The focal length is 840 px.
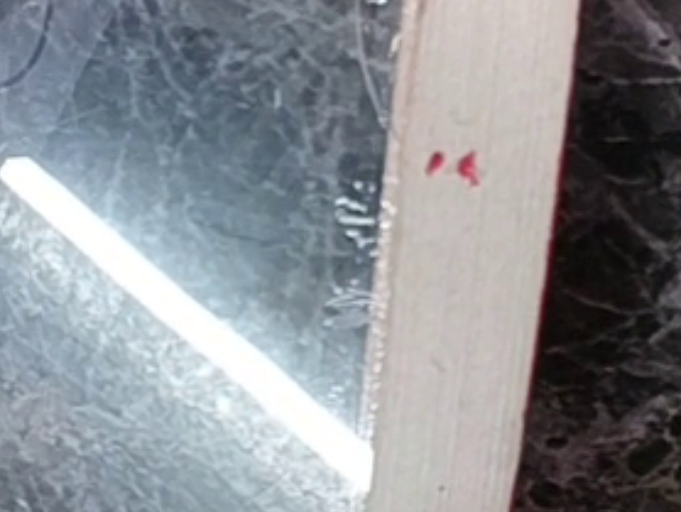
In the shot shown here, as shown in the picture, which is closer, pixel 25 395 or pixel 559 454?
pixel 559 454

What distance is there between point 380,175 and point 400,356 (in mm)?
30

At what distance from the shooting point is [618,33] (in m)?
0.091

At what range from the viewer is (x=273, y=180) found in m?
0.105

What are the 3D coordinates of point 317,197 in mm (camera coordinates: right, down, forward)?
(-3, -7, 104)

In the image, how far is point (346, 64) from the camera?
0.100 m

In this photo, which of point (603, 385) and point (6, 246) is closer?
point (603, 385)

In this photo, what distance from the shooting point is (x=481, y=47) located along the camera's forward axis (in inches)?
2.85

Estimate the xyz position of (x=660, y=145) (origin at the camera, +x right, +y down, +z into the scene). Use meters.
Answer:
(0.037, -0.013, 0.092)

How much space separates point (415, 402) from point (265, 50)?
0.049m

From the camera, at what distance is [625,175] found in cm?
9.3

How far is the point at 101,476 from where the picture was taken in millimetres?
120

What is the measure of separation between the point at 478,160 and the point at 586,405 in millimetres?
41

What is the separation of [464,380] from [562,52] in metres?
0.031

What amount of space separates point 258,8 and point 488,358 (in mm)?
54

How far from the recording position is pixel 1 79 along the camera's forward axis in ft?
0.377

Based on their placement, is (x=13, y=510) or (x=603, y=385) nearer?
(x=603, y=385)

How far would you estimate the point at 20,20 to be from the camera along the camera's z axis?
0.369ft

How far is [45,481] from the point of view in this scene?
12.4cm

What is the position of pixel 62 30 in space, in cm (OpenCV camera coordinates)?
(-3.9, -3.1, 11.1)

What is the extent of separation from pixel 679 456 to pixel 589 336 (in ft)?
0.065
